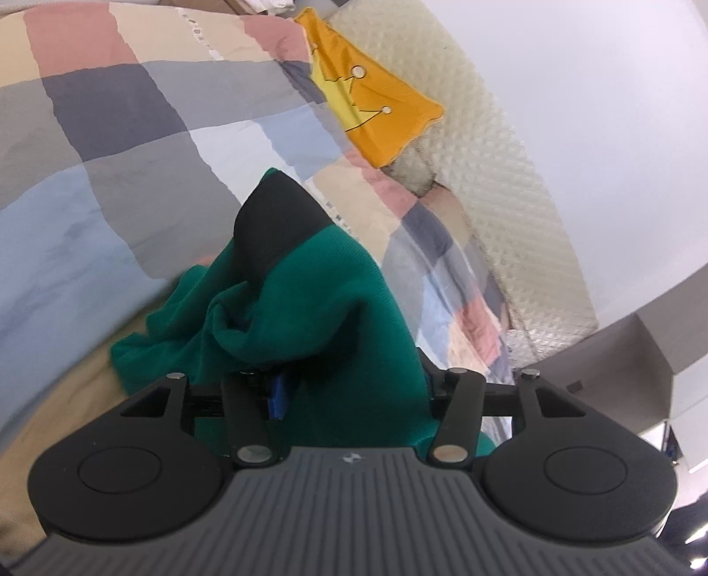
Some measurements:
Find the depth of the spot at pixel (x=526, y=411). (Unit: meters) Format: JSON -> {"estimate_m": 0.074}
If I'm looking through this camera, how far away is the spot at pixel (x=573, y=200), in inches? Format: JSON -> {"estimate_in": 44.5}
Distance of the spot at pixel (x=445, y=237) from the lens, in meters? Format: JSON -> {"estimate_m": 0.965}
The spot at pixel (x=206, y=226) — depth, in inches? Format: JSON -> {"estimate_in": 14.3}
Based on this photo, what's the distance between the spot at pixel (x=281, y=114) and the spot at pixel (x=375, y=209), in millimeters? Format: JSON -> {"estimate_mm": 327}
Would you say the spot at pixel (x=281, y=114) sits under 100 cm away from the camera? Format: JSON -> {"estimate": true}
